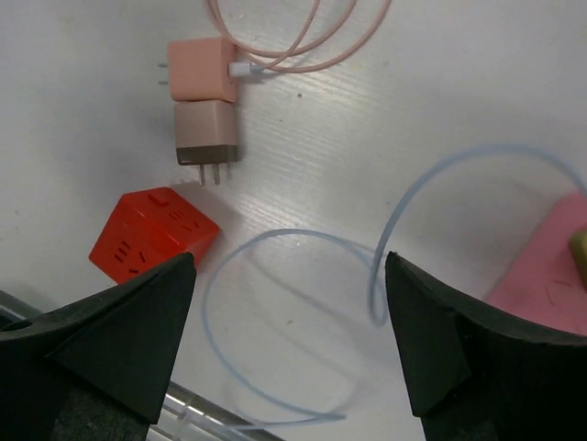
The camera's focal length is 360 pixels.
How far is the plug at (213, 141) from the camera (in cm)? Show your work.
Actual span ≈ 4.4 cm
Endpoints: (176, 145), (237, 140)
Span in the image = √((237 - 176)² + (145 - 140)²) = 61 px
Distance from the camera = focal length × actual span / span in the image = 360 × 4.4 / 61 = 26.0 cm
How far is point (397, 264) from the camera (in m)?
0.131
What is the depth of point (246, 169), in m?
0.284
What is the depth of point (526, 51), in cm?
22.7
